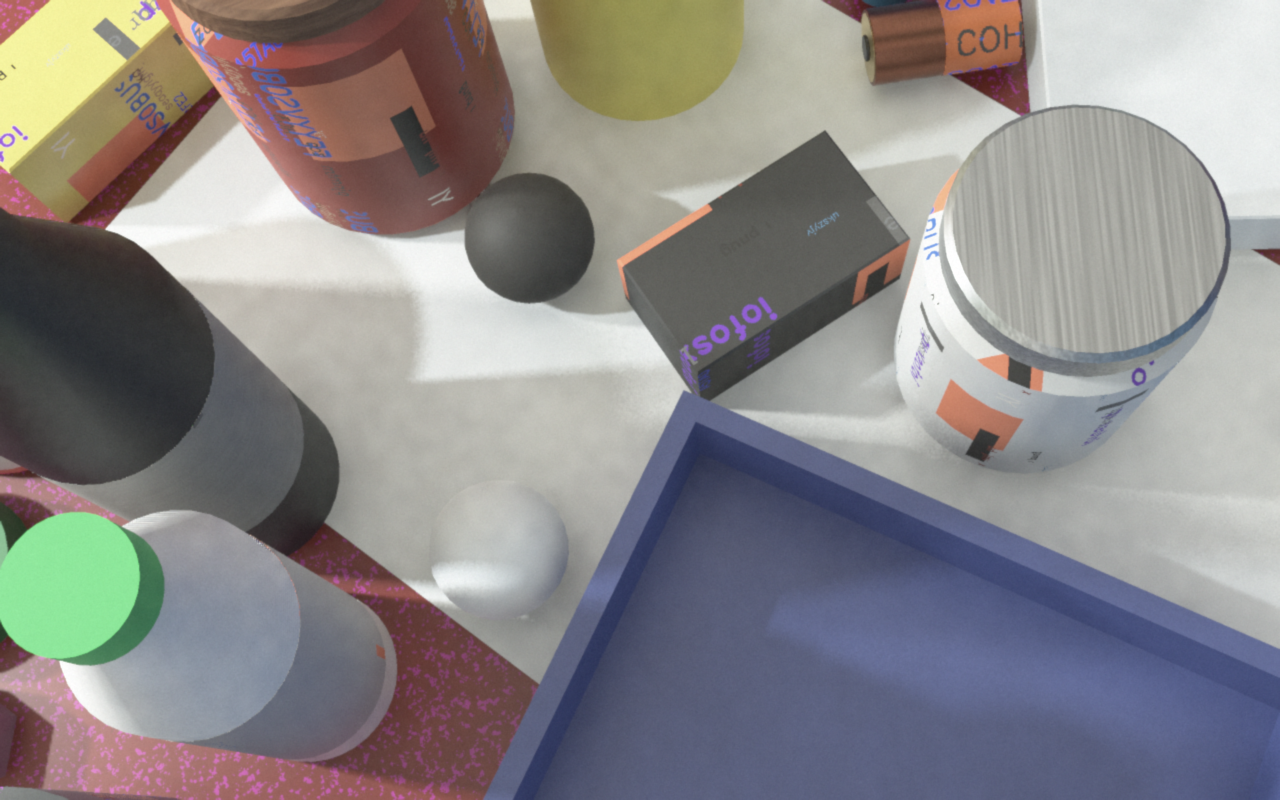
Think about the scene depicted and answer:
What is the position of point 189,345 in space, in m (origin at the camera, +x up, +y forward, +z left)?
(0.013, 0.342, 0.109)

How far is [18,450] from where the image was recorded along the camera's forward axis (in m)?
0.326

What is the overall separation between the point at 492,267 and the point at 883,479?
0.459 feet

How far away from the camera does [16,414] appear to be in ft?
1.032

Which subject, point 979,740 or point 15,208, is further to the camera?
point 15,208

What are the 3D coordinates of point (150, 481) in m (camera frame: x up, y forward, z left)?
(-0.021, 0.359, 0.125)

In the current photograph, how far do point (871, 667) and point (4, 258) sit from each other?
0.893 ft

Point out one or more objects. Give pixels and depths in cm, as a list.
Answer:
- box (764, 266): 44.1 cm
- battery (939, 38): 47.2 cm

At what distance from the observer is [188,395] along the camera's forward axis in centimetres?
34.6

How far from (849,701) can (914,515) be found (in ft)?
0.212

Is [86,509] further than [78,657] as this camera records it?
Yes

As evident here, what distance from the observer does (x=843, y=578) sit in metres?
0.442

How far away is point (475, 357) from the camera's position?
476 millimetres

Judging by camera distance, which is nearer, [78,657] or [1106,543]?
[78,657]

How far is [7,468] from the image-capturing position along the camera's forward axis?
46.7 centimetres

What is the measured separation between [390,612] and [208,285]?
0.134 meters

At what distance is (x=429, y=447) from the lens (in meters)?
0.468

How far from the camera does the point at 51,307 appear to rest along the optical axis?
0.302m
